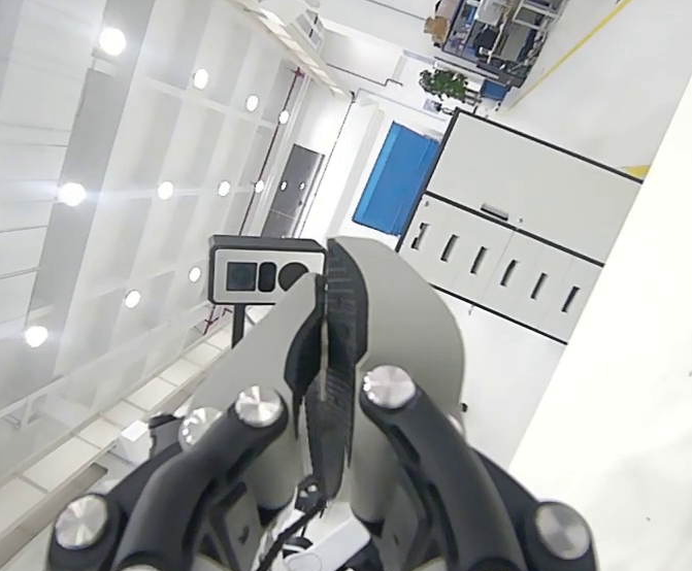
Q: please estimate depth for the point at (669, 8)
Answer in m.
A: 2.69 meters
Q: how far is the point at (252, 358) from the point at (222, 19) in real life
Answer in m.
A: 5.45 meters
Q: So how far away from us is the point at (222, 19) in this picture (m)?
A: 4.69 meters
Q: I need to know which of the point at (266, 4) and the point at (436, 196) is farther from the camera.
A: the point at (266, 4)
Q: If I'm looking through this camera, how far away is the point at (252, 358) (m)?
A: 0.10 meters
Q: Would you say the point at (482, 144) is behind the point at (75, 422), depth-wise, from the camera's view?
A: no
